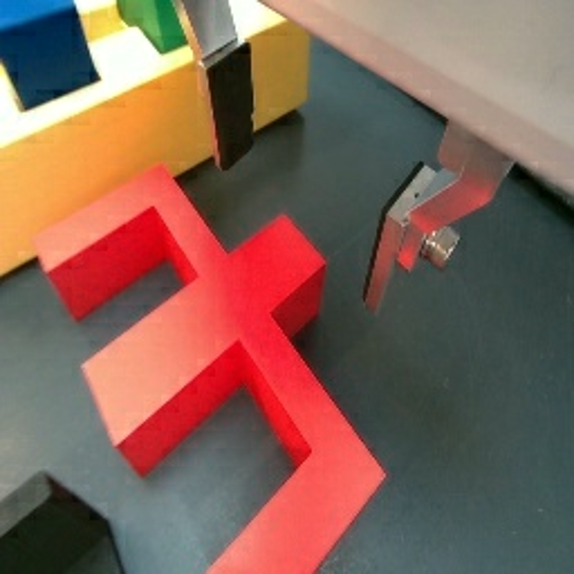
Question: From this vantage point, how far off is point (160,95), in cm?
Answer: Maybe 18.8 cm.

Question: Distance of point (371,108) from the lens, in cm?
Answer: Roughly 26.8 cm from the viewpoint.

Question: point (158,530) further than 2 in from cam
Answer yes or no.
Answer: Yes.

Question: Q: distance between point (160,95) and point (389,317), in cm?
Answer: 15.1 cm or so.

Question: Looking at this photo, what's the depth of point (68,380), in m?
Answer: Looks like 0.160 m.

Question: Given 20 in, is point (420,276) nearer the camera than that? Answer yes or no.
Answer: Yes.

